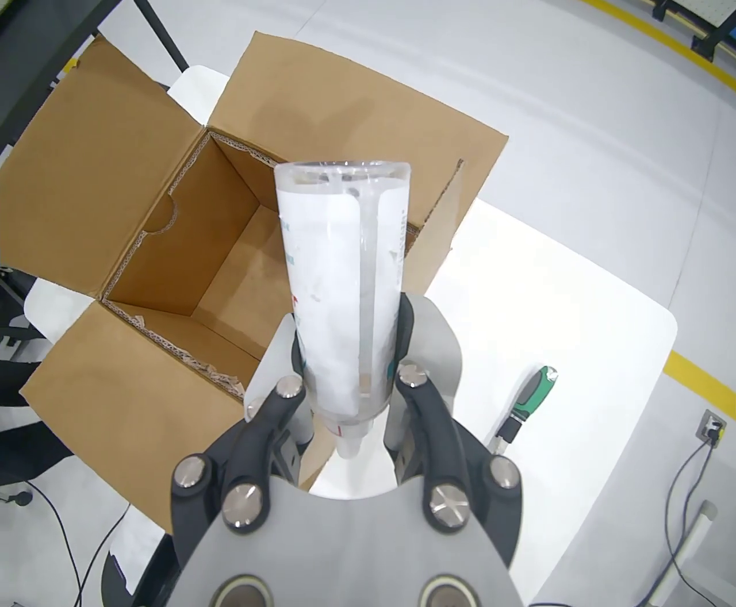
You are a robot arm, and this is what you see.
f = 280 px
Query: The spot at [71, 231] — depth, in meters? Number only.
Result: 0.259
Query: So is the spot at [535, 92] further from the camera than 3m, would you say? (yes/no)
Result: no
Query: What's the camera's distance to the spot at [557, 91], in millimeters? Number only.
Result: 1226
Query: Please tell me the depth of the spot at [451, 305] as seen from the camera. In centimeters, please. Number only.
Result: 42.5
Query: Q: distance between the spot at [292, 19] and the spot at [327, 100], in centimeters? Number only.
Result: 169.2
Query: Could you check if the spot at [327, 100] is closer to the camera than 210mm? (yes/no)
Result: no
